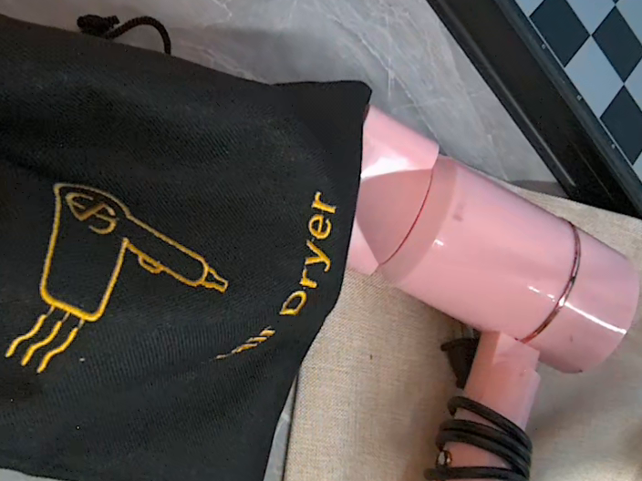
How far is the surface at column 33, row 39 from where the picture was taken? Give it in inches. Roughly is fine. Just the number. 8
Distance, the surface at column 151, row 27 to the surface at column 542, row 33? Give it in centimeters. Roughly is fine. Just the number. 22
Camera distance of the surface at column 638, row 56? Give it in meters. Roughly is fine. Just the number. 0.40
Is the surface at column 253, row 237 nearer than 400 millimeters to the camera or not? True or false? true
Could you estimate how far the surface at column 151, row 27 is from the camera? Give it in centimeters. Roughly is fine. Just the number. 30
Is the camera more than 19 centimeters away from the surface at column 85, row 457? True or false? true
